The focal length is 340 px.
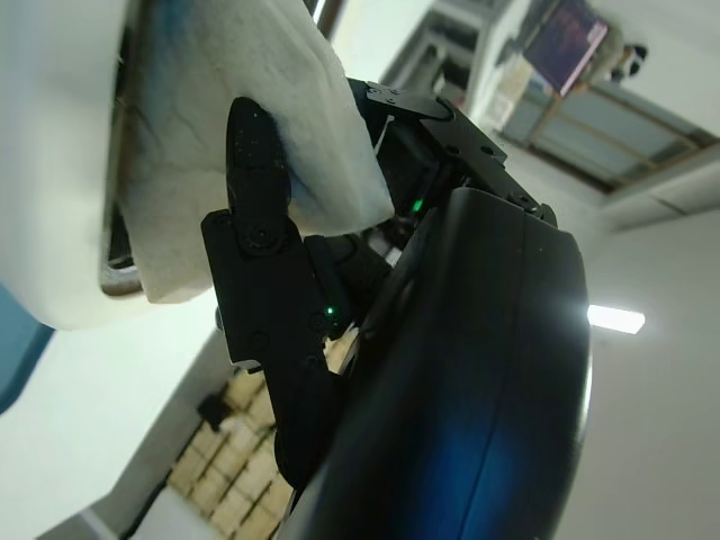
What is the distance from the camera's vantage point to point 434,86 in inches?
108.04

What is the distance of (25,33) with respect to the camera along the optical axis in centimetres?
7.2

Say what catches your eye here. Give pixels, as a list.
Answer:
- bread [225, 135]

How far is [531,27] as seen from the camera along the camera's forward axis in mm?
1158

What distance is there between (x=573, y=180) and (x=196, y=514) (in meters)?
5.299

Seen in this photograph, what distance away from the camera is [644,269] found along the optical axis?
325.4cm

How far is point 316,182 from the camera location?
0.098 meters

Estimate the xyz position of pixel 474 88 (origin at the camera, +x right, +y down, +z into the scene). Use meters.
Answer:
(0.449, -0.624, 1.196)

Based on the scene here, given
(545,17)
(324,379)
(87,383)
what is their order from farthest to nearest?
(545,17)
(87,383)
(324,379)

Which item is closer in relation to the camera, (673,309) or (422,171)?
(422,171)

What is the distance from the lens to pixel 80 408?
0.428m

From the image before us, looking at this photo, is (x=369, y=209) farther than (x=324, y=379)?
Yes

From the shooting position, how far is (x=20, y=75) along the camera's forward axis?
0.077m

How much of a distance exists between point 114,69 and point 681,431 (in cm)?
316.2

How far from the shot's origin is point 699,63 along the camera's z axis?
6.375 ft

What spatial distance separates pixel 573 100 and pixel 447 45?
1.936 m

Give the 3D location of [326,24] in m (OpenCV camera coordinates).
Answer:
(-0.010, -0.112, 0.157)

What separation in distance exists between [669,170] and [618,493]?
2.856m
